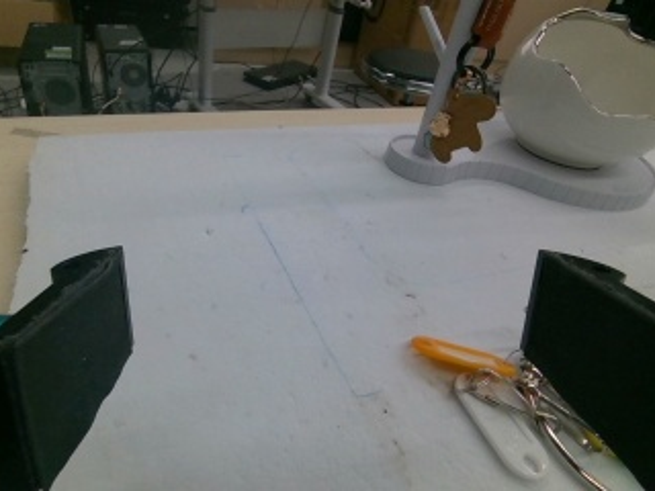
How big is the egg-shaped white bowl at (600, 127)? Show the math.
Actual size ≈ 12.6 cm
Edges: (533, 36), (647, 150)
Size in pixels = √((647 − 533)² + (150 − 36)²) = 161 px
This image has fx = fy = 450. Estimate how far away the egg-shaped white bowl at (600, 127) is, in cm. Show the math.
Depth = focal length × actual size / size in pixels = 450 × 12.6 / 161 = 35.2 cm
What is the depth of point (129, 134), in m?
0.350
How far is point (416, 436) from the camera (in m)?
0.181
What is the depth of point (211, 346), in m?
0.203
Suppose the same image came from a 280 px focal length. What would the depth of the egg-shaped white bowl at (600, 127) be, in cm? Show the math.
Depth = focal length × actual size / size in pixels = 280 × 12.6 / 161 = 21.9 cm
